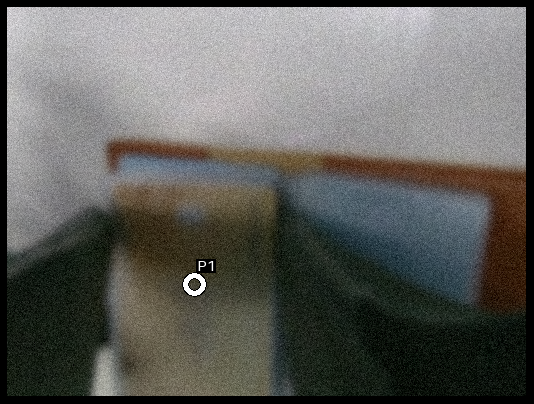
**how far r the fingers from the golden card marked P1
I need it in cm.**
2.1

